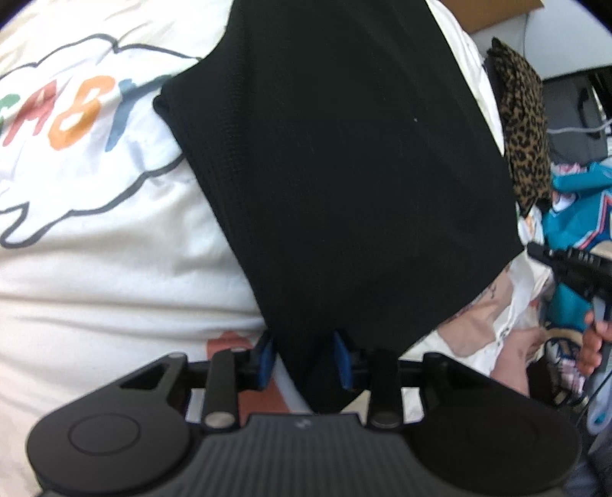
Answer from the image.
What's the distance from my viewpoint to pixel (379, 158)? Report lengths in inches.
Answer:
It's roughly 6.4 in from the lens.
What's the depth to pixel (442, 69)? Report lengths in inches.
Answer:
Maybe 8.2 in.
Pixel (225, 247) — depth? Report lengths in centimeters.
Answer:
Depth: 12.3 cm.
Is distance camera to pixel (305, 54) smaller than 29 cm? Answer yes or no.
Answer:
Yes.
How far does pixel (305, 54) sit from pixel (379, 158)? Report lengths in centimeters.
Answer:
Somewhere around 7.9 cm.
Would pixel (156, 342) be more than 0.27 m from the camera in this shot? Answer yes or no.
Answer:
No.
